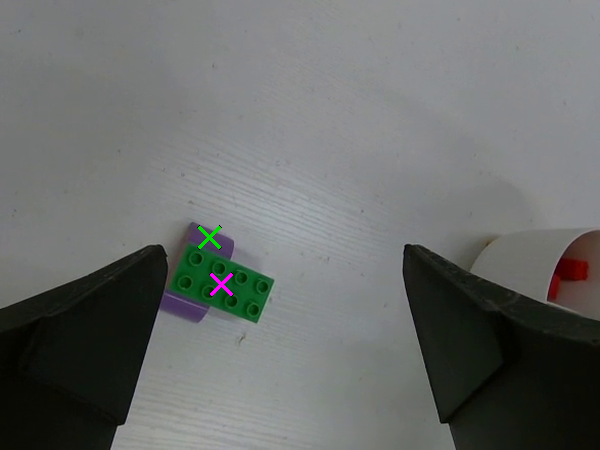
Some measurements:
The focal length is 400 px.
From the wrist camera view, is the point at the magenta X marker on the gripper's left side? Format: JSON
{"result": true}
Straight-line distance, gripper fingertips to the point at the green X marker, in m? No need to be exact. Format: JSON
{"result_m": 0.13}
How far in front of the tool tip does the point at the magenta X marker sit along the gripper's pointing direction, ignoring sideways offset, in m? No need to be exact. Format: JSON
{"result_m": 0.04}
